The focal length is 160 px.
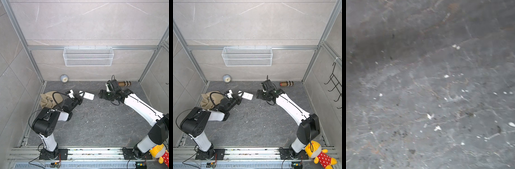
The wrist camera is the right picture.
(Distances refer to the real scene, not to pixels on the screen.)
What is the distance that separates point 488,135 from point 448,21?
203 millimetres

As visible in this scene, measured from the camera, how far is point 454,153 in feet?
0.905

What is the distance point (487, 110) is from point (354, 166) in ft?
0.930

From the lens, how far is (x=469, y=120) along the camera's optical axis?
28.3 cm

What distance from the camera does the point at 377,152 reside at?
29.7cm

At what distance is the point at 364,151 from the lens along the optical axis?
302 millimetres

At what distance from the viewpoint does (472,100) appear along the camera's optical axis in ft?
0.945

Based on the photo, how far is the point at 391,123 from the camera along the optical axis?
30.4cm

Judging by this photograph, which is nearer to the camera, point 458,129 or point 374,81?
point 458,129

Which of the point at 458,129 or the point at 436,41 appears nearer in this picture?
the point at 458,129

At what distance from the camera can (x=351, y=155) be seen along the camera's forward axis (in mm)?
305

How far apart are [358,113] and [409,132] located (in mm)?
126

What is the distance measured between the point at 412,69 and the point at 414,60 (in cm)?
1.9

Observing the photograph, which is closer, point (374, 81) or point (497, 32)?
point (497, 32)

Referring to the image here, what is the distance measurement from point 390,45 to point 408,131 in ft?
0.581

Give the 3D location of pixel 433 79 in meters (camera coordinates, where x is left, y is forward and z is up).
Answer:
(-0.003, 0.306, 0.009)

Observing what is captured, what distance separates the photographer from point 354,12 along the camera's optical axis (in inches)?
14.63

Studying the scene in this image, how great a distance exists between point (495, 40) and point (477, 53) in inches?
1.29

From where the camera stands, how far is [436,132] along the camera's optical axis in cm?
28.7

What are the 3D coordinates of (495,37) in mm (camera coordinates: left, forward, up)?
(-102, 302, 72)

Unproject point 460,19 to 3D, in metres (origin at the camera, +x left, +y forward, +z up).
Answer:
(-0.049, 0.319, 0.111)
